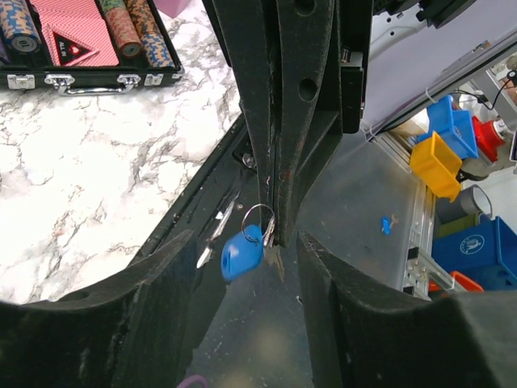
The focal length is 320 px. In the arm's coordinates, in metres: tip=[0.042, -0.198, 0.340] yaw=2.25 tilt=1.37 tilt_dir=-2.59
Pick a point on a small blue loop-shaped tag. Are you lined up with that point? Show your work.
Small blue loop-shaped tag: at (243, 255)
Spot straight below the gripper: (240, 241)
Gap right in the picture ~ 0.003 m
Gap up in the picture ~ -0.006 m
Picture right, in the arm's axes = (cos(yaw), sin(yaw)) = (cos(2.25), sin(2.25)) = (-0.628, 0.778)
Picture up, in the arm's axes = (-sin(yaw), cos(yaw)) = (-0.778, -0.628)
Move = gap right * picture right + gap up * picture up = 0.003 * (-0.628, 0.778) + (-0.006) * (-0.778, -0.628) = (0.003, 0.006) m
New position = tip + move = (0.042, -0.198) + (0.003, 0.006) = (0.045, -0.192) m
Length of the move = sqrt(0.003**2 + 0.006**2) = 0.007 m
Lined up (within 0.02 m)? 0.007 < 0.02, so yes
